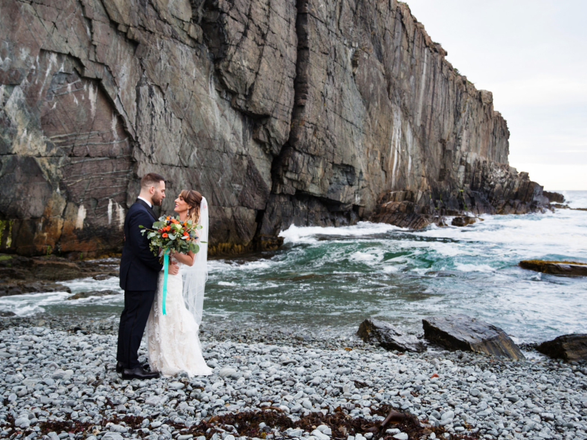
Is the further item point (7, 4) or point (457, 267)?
point (457, 267)

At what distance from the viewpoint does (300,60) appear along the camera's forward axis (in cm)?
2425

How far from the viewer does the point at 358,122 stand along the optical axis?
3047 centimetres

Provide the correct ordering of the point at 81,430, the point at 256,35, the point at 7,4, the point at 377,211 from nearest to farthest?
1. the point at 81,430
2. the point at 7,4
3. the point at 256,35
4. the point at 377,211

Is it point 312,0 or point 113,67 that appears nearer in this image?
point 113,67

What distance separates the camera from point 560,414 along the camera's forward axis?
15.7ft

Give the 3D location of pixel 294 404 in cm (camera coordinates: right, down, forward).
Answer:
(1, 191, 469)

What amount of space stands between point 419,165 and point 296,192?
1891cm

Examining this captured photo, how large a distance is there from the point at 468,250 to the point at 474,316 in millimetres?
11519

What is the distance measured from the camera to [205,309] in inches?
416

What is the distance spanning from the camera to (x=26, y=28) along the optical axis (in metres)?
14.0

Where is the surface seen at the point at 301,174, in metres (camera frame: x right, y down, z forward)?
(0.43, -2.52, 24.87)

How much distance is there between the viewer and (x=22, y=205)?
14206 mm

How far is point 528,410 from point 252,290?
893 cm

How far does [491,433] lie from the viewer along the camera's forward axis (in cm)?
427

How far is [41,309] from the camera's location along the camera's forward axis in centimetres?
993

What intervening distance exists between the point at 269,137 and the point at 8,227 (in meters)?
11.9

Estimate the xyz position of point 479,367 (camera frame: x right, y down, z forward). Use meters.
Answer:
(2.73, 2.17, 6.60)

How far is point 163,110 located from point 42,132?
181 inches

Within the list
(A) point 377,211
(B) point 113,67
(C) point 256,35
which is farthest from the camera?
(A) point 377,211

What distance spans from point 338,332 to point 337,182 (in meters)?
20.5

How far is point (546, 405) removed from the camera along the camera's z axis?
5.08 metres

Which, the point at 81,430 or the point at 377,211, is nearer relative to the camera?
the point at 81,430
